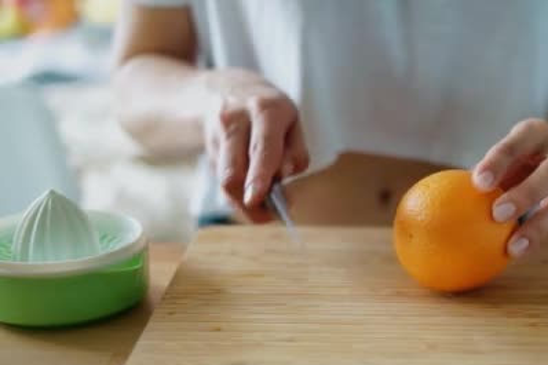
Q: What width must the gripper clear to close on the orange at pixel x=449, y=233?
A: 7.8 centimeters
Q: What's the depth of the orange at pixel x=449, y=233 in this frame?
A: 90.7 centimeters
